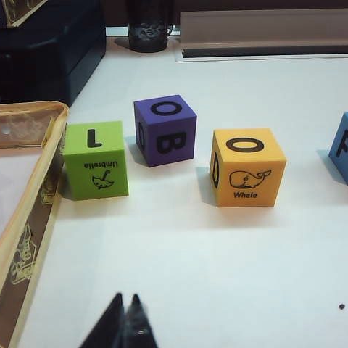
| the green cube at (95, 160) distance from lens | 27.2 centimetres |
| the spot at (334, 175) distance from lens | 33.0 centimetres |
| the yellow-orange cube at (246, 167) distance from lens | 26.4 centimetres |
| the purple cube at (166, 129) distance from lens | 31.7 centimetres |
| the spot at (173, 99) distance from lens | 34.3 centimetres |
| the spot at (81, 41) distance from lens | 46.1 centimetres |
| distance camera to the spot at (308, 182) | 32.1 centimetres |
